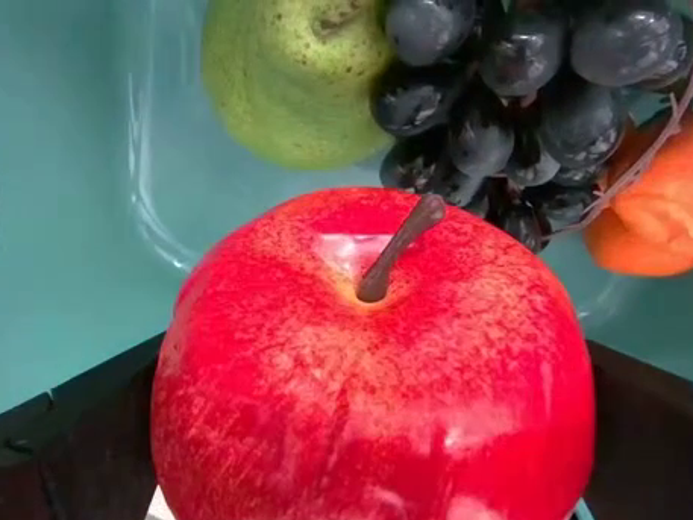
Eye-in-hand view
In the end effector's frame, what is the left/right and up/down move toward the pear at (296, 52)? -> 1.6 centimetres left, then 6.3 centimetres up.
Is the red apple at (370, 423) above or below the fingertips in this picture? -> Below.
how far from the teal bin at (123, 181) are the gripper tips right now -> Around 16.9 centimetres.
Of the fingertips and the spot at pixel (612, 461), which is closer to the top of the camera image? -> The fingertips.
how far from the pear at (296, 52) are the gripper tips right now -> Around 7.3 centimetres.
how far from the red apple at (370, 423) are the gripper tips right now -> Around 4.3 centimetres.
